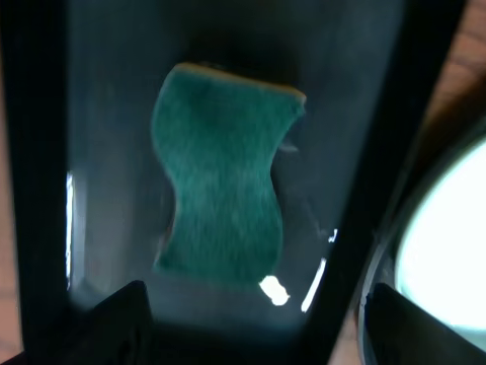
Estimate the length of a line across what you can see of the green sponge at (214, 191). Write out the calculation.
Physical size ≈ 11.2 cm
Endpoints: (201, 277), (234, 75)
Size in pixels = √((234 - 201)² + (277 - 75)²) = 205 px
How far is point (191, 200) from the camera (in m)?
0.18
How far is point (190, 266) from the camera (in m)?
0.19
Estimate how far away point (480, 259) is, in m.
0.23
